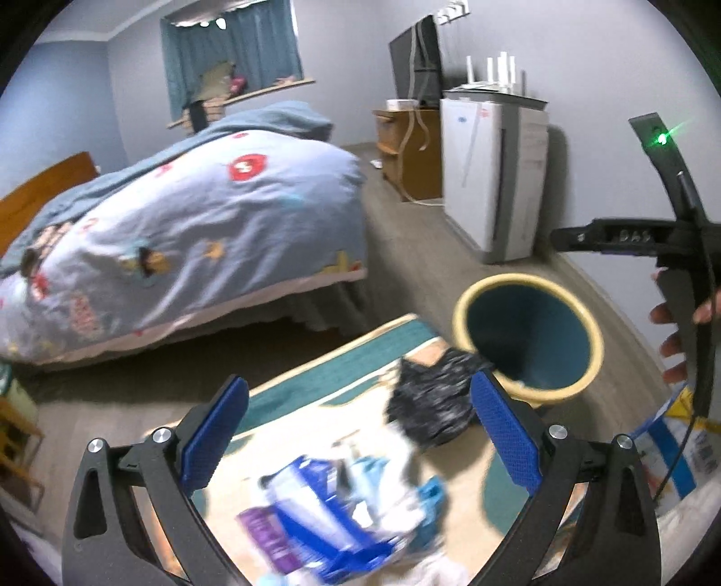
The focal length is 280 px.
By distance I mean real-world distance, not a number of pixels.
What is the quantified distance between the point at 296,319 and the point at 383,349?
245 mm

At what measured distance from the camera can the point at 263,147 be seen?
1.546ft

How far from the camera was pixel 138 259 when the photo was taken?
45.9 centimetres

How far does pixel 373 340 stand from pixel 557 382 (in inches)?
15.20

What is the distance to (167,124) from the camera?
79.79 inches

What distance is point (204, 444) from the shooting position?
68 mm

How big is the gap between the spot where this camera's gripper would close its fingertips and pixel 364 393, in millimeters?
254

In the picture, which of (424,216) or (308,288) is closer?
(308,288)

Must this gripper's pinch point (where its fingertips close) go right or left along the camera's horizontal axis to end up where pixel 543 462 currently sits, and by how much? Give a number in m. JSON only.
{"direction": "right", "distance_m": 0.052}

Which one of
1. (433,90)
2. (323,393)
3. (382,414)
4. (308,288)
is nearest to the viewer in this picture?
(382,414)

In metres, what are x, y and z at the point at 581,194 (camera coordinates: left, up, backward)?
(-0.709, 0.333, -0.631)

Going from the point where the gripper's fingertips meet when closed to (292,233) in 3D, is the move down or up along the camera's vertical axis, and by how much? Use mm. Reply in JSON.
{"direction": "up", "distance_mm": 140}

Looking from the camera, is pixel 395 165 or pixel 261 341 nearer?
pixel 261 341

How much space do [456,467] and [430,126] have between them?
1.37m

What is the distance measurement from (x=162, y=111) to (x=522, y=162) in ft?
10.97

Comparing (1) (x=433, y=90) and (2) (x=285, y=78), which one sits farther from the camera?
(2) (x=285, y=78)

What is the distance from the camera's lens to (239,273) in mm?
467

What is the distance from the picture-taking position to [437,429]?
25.6 centimetres

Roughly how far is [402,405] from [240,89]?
133.08 inches

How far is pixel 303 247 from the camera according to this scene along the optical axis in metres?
0.44

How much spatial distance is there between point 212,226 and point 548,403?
1.978 feet

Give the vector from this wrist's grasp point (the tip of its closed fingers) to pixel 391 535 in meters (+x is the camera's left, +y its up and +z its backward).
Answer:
(-0.027, -0.172, -0.044)

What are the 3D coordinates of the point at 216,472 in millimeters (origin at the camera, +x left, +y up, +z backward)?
(196, -237, -285)

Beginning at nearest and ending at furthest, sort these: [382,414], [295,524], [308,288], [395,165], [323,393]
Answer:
[295,524] < [382,414] < [323,393] < [308,288] < [395,165]

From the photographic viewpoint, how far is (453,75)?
903mm

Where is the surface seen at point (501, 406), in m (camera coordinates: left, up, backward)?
(-0.049, -0.038, -0.082)

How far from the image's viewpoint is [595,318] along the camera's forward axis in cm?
66.1
